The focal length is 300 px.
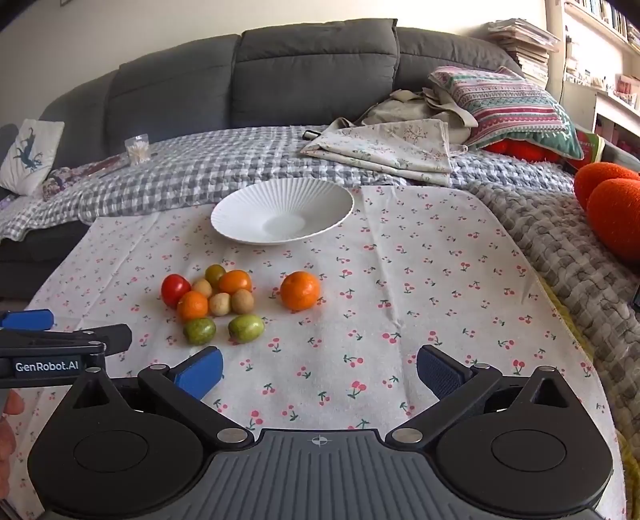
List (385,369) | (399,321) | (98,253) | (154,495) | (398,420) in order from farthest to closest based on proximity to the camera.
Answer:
(98,253)
(399,321)
(385,369)
(398,420)
(154,495)

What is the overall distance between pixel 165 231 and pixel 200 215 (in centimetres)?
7.3

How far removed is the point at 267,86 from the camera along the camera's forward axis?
867 mm

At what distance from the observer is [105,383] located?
6.7cm

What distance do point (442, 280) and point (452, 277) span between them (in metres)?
0.015

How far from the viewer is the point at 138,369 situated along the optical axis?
0.257 metres

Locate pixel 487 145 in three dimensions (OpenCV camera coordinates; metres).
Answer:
(0.409, -0.325, 0.605)

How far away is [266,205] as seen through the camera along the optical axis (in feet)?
1.609

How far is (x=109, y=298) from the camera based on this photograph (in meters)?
0.346

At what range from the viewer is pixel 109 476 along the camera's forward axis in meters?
0.036

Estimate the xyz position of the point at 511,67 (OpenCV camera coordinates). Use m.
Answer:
(0.743, -0.816, 0.768)

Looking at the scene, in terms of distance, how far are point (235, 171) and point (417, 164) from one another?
14.14 inches

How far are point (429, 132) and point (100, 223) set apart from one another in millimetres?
774

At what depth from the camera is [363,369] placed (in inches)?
10.01

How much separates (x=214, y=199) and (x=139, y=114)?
2.634 feet

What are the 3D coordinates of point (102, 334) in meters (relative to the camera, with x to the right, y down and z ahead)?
(-0.138, 0.036, 0.149)

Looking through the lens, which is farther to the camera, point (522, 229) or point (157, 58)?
point (157, 58)

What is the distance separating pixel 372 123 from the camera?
0.722 meters

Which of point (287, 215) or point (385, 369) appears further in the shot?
point (287, 215)

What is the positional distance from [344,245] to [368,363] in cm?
19.9

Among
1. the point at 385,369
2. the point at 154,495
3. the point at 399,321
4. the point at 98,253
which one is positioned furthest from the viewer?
the point at 98,253

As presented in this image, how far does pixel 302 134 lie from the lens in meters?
0.809

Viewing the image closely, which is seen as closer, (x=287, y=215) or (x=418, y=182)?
(x=287, y=215)
